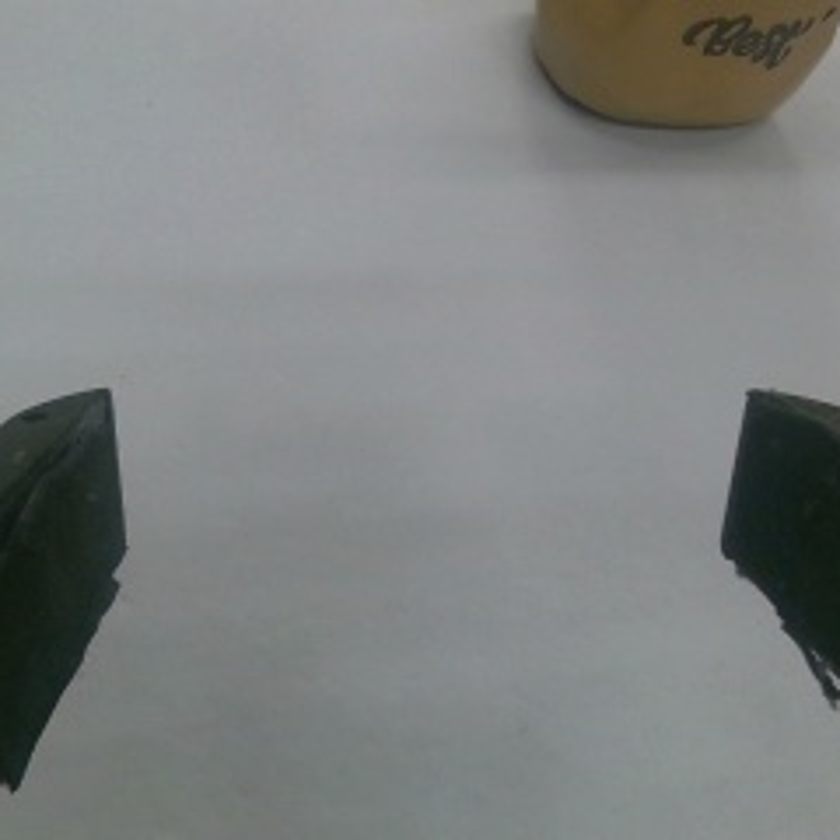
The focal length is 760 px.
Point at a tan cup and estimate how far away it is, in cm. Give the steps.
Position in the image: (663, 61)
Edges: (544, 63), (813, 63)
Span in the image = 813 − 544 = 269 px
Actual span ≈ 7.3 cm
Depth = focal length × actual span / span in the image = 760 × 7.3 / 269 = 20.6 cm
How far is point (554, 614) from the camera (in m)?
0.144
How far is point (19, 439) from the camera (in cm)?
8.3
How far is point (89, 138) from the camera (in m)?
0.197
